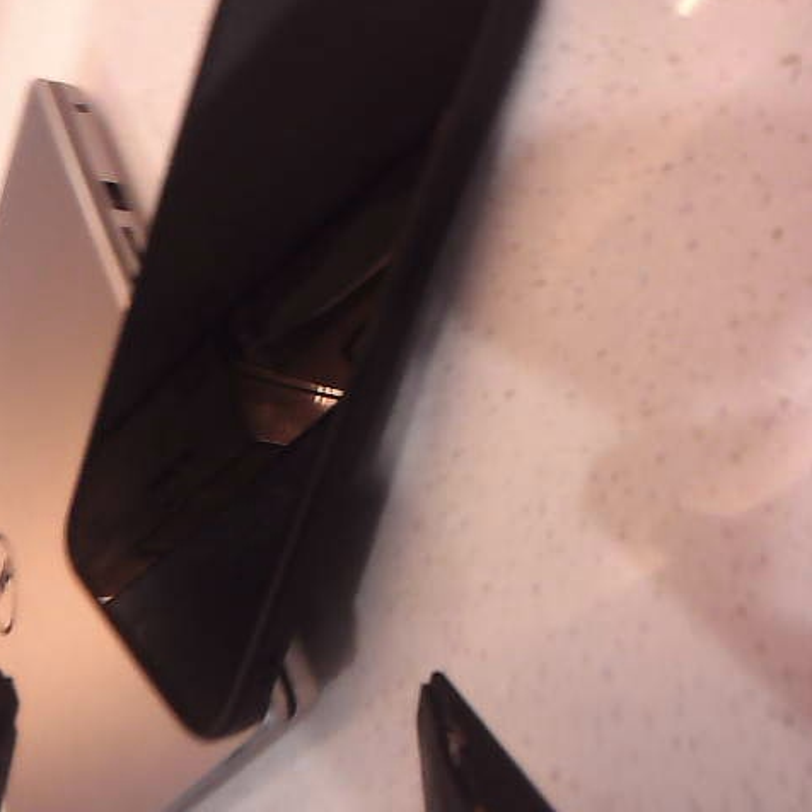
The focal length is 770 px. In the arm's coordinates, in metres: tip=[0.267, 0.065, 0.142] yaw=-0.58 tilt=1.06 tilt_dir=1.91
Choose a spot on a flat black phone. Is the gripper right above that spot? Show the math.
Flat black phone: pixel (251, 386)
Spot straight below the gripper: (514, 636)
Error right in the image ≈ -0.063 m
Error up in the image ≈ 0.041 m
Image right, in the arm's axes = (cos(yaw), sin(yaw)) = (cos(-0.58), sin(-0.58)) = (0.836, -0.548)
Image up, in the arm's axes = (-sin(yaw), cos(yaw)) = (0.548, 0.836)
Move = error right * image right + error up * image up = -0.063 * (0.836, -0.548) + 0.041 * (0.548, 0.836) = (-0.030, 0.069) m
New position = tip + move = (0.267, 0.065) + (-0.030, 0.069) = (0.237, 0.134) m
Distance to move = sqrt((-0.030)^2 + 0.069^2) = 0.075 m
Lined up (within 0.02 m)? 0.075 >= 0.02, so no
